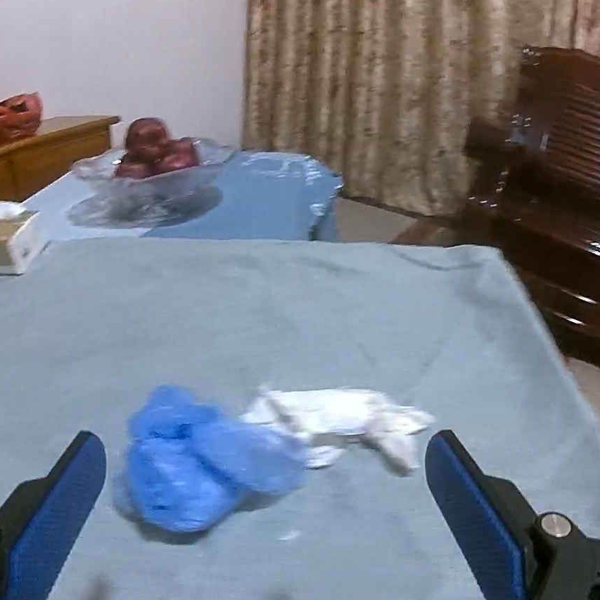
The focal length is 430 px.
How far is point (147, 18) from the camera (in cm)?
159.3
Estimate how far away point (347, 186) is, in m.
2.245
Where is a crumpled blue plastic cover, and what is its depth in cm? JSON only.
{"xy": [203, 473], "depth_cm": 22.1}
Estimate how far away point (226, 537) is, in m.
0.227
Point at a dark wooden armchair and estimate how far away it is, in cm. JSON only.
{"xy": [586, 213], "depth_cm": 130.1}
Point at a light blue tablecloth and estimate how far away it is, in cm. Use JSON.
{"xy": [193, 318], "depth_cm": 40.6}
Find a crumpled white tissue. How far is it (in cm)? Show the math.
Pixel: (340, 420)
Edge pixels: (334, 460), (339, 388)
Size in the image = sqrt((339 - 334)**2 + (460 - 388)**2) = 72 px
Physical size ~ 4.7 cm
Depth = focal length * physical size / size in the image = 430 * 4.7 / 72 = 28.1 cm
